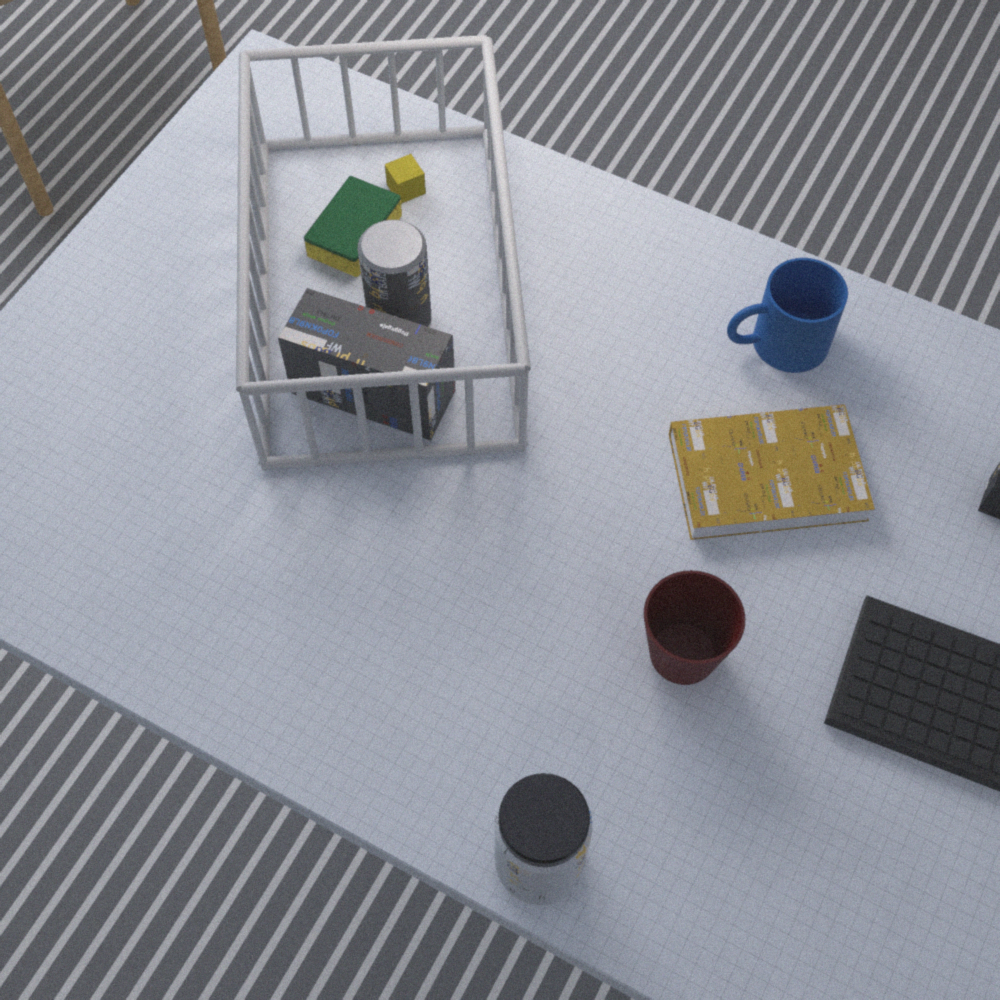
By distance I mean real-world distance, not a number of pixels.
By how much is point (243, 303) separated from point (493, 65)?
37.9cm

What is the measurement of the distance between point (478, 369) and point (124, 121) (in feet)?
5.176

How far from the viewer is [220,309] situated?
1.420m

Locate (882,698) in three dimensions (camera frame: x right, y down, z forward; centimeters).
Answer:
(33.4, 17.3, 119.5)

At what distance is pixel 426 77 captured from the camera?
257.2 cm

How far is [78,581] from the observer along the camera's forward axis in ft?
4.159

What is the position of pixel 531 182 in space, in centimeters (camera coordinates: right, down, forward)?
(3.5, -34.9, 150.4)

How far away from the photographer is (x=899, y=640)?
1.221m

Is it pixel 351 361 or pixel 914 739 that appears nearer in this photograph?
pixel 914 739

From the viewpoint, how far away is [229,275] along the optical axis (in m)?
1.441

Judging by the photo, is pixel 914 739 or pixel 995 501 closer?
pixel 914 739

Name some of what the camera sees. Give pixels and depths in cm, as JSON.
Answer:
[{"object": "sponge", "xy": [349, 223], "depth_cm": 143.4}, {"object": "jar", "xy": [542, 838], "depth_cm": 102.1}]

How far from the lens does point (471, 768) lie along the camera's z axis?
1181mm

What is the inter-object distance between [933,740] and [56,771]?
49.30 inches

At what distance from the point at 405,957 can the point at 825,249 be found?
137.0cm

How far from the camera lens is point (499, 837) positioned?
1.040m

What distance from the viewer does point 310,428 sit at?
49.91 inches

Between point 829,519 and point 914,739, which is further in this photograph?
point 829,519
